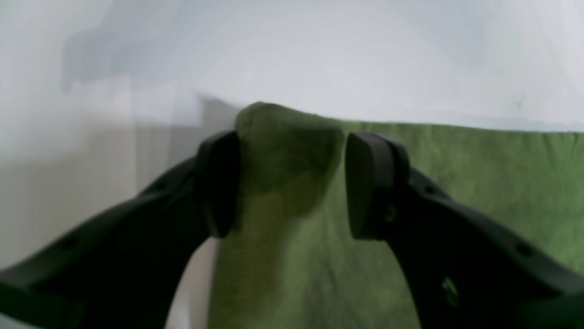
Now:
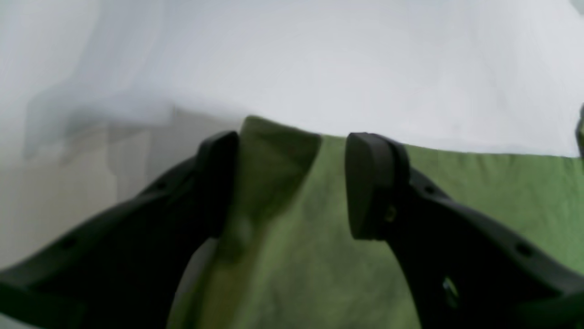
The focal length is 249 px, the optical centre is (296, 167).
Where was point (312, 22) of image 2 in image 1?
[347, 23]
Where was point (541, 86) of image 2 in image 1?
out of view
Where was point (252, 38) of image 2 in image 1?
[292, 47]
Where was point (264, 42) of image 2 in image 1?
[302, 50]
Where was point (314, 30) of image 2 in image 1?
[349, 31]
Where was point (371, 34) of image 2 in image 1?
[407, 28]
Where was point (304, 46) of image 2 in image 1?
[340, 48]
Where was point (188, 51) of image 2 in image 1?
[236, 67]
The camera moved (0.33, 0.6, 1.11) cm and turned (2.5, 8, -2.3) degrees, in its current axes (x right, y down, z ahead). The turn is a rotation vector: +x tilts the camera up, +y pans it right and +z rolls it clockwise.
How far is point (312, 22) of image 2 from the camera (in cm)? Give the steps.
Match in image 1: (347, 23)
Lens distortion: small
With the camera's turn undone = (347, 23) rotated by (-2.5, -8, 2.3) degrees = (316, 41)
Disparity in y = 41 - 22 = 19 px
Pixels from centre = 41 - 167 = -126 px
Depth = (focal length * move down - pixels from centre * move ahead) / disparity = (249 * 0.6 - (-126) * 1.11) / 19 = (149.4 - (-139.86)) / 19 = 289.26 / 19 = 15.2 cm
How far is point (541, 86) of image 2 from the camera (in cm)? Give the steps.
Match in image 1: out of view, so can't triangulate
Depth by eye ~ 22.2 cm
